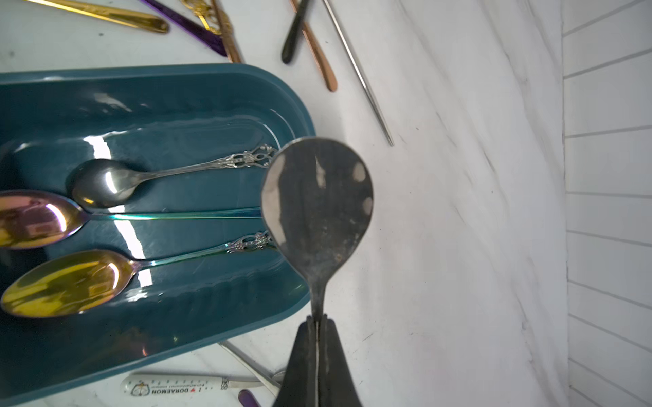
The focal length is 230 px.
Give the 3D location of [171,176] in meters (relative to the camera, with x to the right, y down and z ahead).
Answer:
(-0.122, -0.022, 0.192)

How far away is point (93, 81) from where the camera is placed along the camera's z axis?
12.4 cm

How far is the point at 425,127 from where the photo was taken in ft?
0.832

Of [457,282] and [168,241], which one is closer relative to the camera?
[168,241]

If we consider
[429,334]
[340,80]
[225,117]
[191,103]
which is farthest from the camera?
[429,334]

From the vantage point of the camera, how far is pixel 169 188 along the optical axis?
19.2cm

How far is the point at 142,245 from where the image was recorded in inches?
7.54

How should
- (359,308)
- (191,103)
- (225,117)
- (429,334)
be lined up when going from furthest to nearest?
(429,334) > (359,308) > (225,117) > (191,103)

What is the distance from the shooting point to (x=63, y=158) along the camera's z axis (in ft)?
0.563

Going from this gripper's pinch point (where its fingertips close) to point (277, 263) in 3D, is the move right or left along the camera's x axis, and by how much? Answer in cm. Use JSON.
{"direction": "left", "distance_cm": 3.9}

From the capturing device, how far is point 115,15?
0.173m

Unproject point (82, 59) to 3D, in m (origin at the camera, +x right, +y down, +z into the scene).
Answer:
(-0.178, -0.103, 0.172)

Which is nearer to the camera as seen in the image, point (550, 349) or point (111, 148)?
point (111, 148)

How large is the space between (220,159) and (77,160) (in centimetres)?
10.2

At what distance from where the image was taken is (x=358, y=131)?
0.234 metres

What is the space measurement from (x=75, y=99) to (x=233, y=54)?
112 millimetres

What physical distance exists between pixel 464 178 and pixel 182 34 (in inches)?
12.50

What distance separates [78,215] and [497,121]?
43.1 cm

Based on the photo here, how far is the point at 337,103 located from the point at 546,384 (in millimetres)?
499

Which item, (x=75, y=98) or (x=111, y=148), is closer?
(x=75, y=98)

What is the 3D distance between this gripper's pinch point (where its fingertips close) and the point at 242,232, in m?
0.138

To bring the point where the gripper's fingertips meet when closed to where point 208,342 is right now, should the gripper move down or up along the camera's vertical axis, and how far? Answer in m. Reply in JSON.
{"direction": "down", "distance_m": 0.037}

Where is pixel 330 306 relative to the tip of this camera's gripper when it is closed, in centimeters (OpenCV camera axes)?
(1.4, 5.2, 14.9)

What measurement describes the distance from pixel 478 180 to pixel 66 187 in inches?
15.97

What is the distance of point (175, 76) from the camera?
0.133 meters

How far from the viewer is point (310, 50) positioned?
21.5 cm

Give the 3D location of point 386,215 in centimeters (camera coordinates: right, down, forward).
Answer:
(7.7, 1.2, 25.1)
